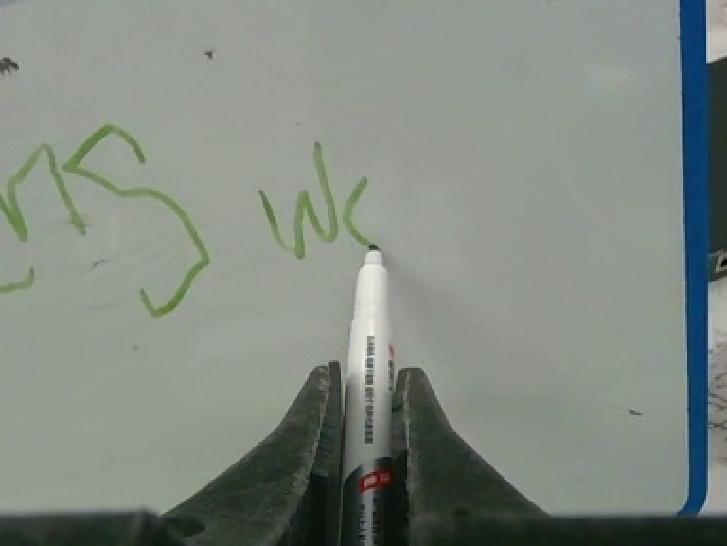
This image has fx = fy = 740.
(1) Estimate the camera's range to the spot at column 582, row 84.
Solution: 16.7 cm.
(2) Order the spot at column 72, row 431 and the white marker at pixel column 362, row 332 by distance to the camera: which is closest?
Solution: That's the white marker at pixel column 362, row 332.
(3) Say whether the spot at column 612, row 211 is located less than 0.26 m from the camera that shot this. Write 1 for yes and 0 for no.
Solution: 1
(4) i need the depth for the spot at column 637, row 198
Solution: Looks like 17.8 cm.
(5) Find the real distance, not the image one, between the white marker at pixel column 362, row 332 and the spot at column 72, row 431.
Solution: About 12.0 cm, straight-line.
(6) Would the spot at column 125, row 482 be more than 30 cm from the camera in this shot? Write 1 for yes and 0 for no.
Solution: 0
